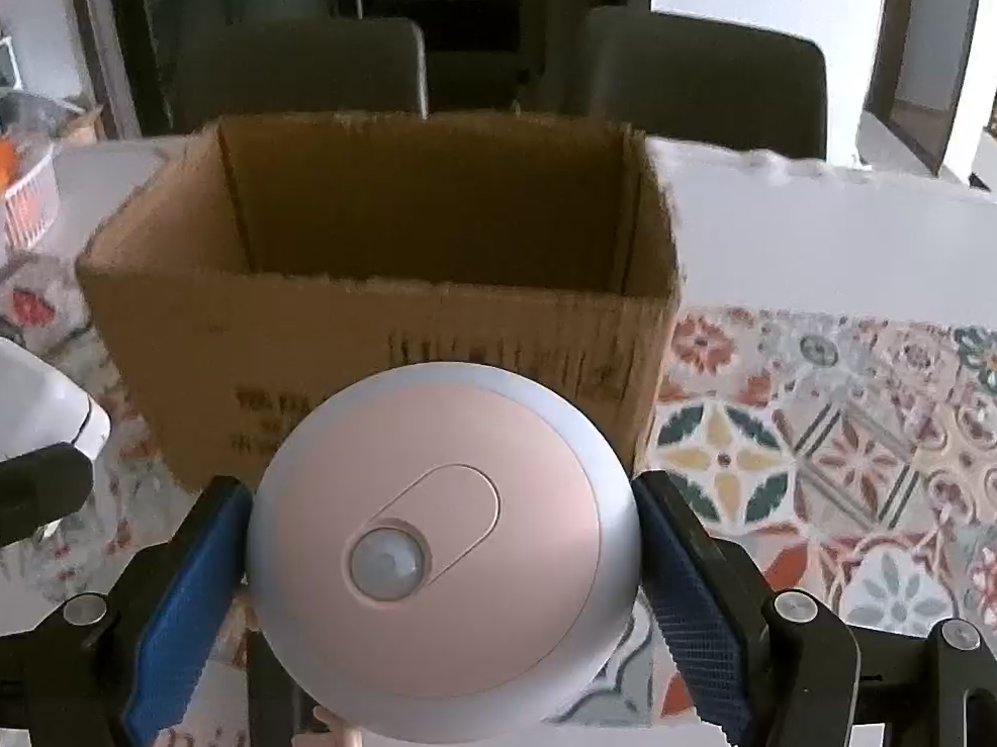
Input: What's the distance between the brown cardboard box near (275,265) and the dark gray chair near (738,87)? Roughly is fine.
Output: around 67 cm
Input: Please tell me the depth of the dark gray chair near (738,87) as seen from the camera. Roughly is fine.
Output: around 73 cm
